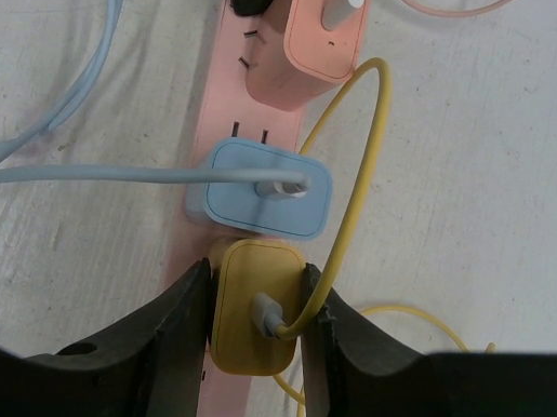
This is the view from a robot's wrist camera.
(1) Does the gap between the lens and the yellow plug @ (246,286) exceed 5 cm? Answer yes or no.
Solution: yes
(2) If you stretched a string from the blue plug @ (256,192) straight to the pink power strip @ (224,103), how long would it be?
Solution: 5.4 cm
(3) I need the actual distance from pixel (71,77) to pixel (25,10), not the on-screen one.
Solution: 3.0 cm
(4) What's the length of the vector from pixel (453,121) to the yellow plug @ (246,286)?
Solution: 16.7 cm
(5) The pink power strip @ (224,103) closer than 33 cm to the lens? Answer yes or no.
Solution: yes
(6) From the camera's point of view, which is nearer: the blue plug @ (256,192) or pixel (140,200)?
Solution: the blue plug @ (256,192)
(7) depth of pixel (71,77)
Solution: 17.3 cm
